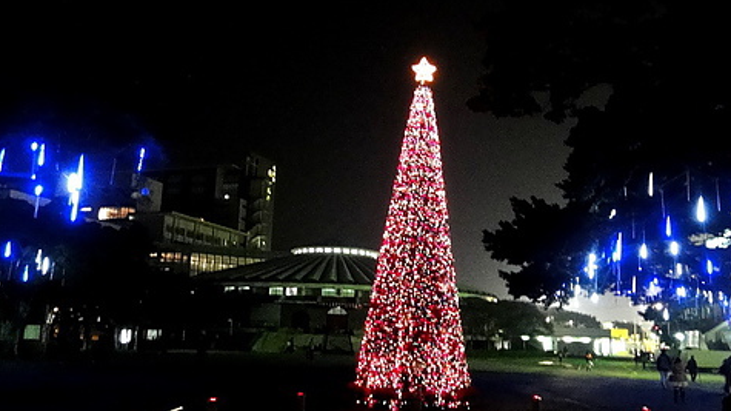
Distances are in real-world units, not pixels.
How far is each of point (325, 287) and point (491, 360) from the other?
1160 inches

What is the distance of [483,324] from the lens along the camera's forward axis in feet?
187

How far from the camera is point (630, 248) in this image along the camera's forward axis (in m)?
22.6

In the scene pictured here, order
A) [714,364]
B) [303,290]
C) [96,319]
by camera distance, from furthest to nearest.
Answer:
[303,290] > [96,319] > [714,364]

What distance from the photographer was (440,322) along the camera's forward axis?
52.0 ft

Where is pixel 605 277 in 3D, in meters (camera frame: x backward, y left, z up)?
(-25.05, -9.82, -2.96)

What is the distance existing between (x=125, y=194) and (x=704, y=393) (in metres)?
47.2

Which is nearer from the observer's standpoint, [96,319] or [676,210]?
[676,210]

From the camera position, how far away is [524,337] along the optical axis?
187 feet

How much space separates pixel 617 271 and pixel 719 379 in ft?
37.3

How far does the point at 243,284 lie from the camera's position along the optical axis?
70.6 meters

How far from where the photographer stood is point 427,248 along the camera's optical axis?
53.3ft

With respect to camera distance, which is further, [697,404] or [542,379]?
[542,379]

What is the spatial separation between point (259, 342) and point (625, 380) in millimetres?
32378

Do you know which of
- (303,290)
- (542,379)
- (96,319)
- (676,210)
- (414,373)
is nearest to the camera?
(414,373)

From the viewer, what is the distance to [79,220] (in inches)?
1678

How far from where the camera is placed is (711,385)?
87.3 feet

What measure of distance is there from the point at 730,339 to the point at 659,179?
37.5 m

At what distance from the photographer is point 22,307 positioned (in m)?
39.8

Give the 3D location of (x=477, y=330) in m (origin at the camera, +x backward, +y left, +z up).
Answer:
(-56.90, -10.38, -11.51)

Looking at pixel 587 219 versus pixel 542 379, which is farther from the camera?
pixel 542 379

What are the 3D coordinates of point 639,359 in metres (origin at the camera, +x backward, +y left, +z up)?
(-47.12, -21.23, -11.92)

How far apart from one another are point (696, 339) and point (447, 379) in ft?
149
